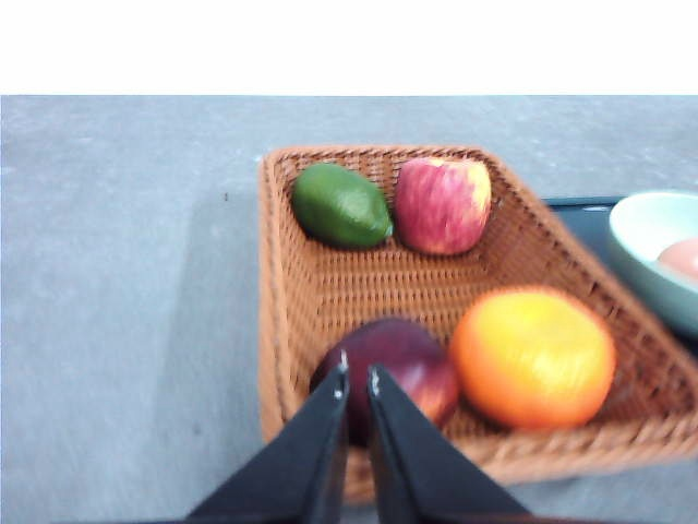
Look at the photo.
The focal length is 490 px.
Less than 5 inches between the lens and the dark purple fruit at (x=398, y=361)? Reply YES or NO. NO.
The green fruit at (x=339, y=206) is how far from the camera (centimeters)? About 35.2 centimeters.
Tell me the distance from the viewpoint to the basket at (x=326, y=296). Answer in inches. It's about 13.2 inches away.
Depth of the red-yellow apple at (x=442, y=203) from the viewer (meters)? I'd say 0.340 meters.
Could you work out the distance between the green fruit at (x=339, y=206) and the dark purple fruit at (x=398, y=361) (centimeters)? approx 16.3 centimeters
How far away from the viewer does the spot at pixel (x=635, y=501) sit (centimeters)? Around 24.2 centimeters.
